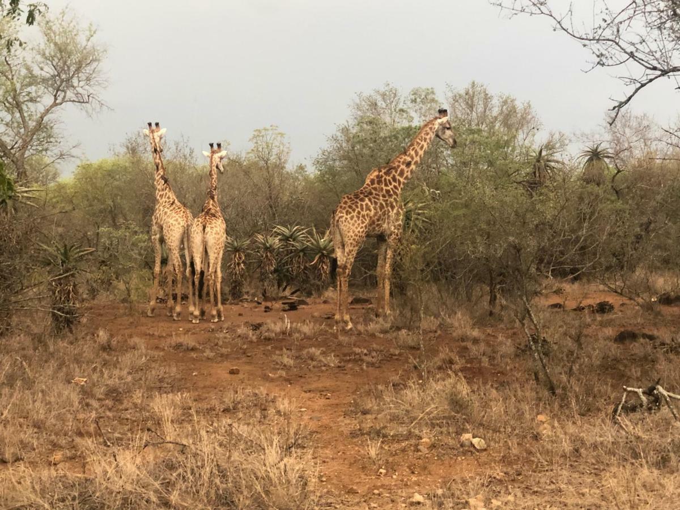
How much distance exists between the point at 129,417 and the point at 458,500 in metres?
3.44

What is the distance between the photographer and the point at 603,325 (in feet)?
34.4

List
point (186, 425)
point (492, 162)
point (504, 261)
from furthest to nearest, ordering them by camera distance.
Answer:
point (492, 162), point (504, 261), point (186, 425)

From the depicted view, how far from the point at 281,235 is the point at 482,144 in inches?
293

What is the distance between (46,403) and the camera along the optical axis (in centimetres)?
608

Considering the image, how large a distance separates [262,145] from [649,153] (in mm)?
12722

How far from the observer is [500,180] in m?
14.6

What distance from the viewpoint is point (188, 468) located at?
13.1 feet

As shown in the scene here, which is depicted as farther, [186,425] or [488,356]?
[488,356]

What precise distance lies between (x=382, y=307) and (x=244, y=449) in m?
6.77

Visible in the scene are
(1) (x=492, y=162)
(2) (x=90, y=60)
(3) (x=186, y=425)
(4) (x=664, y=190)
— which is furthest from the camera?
(2) (x=90, y=60)

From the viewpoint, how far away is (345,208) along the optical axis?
10.7 m

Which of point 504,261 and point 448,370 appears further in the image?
point 504,261

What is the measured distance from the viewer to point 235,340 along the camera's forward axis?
981 cm

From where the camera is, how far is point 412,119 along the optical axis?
23078 millimetres

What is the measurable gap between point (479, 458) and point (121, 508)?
104 inches

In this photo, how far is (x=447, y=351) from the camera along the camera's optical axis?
8391 millimetres

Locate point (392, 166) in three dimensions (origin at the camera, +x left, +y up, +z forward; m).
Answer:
(-0.99, 1.68, 11.61)

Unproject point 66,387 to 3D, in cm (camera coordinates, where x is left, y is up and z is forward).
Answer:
(296, -144, 663)

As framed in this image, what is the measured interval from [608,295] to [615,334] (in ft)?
17.2

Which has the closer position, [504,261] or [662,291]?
[504,261]

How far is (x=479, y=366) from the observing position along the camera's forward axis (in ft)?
25.6

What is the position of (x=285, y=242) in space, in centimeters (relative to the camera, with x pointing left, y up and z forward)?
(137, 31, 1550)
